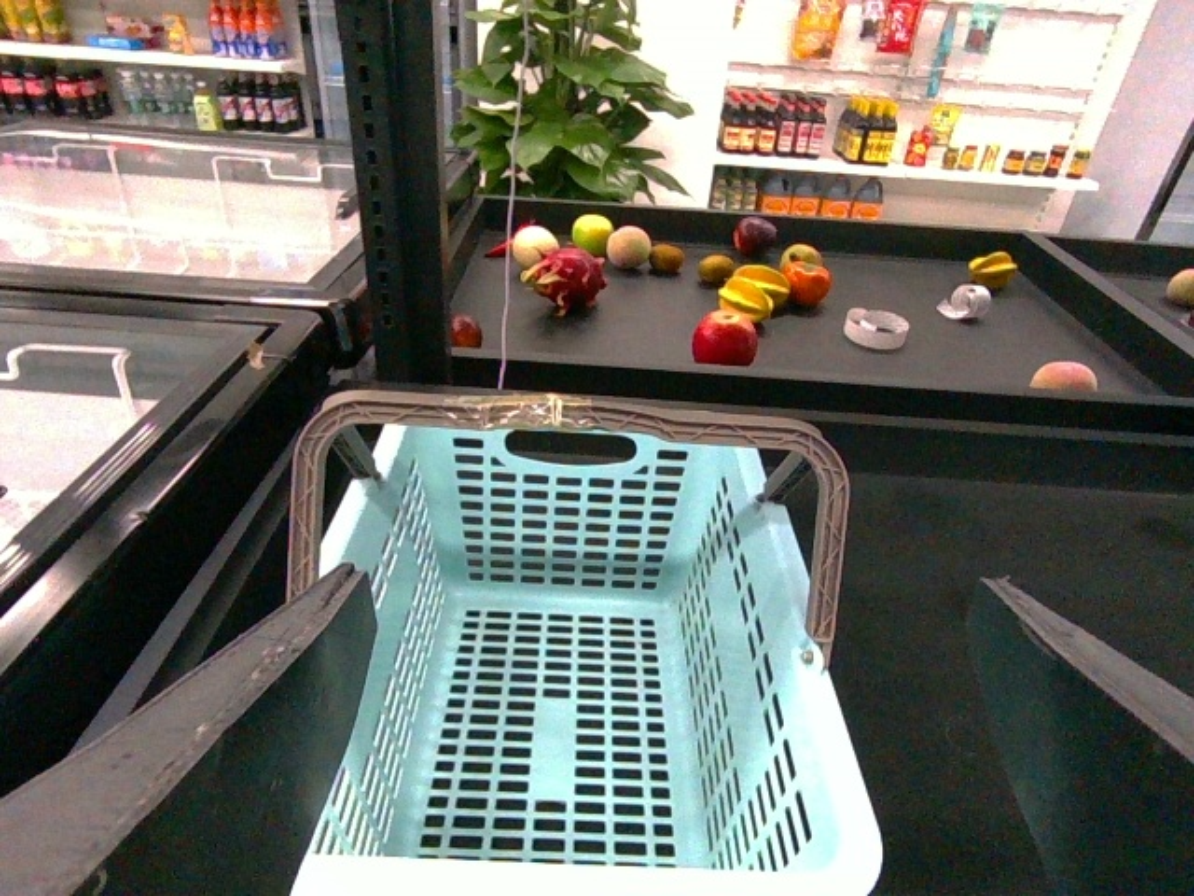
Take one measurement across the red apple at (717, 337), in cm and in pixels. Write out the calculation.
True size ~ 9.3 cm
Opposite edges: (693, 337), (756, 337)
Size in pixels = 756 - 693 = 63 px
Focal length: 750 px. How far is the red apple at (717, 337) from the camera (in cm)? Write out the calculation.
Distance = focal length * true size / size in pixels = 750 * 9.3 / 63 = 110.7 cm
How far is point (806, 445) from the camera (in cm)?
38.9
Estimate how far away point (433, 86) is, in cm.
73.6
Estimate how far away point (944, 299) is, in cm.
145.7
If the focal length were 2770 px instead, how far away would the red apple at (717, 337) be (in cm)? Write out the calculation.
Distance = focal length * true size / size in pixels = 2770 * 9.3 / 63 = 408.9 cm
